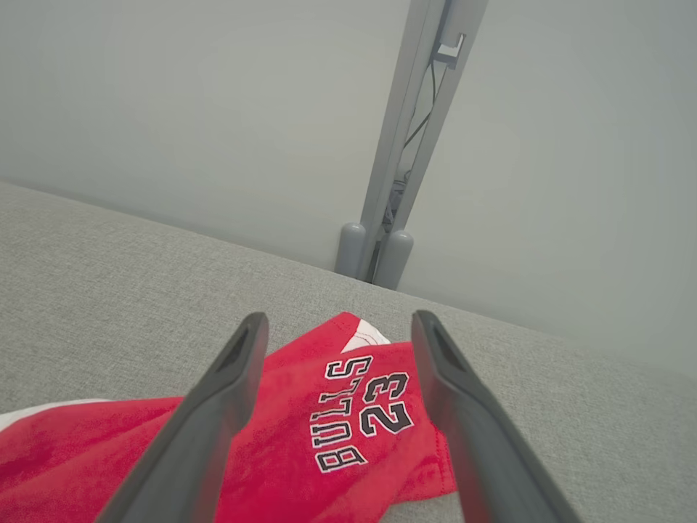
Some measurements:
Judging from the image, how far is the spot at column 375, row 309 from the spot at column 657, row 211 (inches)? 16.8 inches
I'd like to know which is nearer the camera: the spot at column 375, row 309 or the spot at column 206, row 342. the spot at column 206, row 342
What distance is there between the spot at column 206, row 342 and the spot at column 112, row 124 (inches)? 17.5 inches
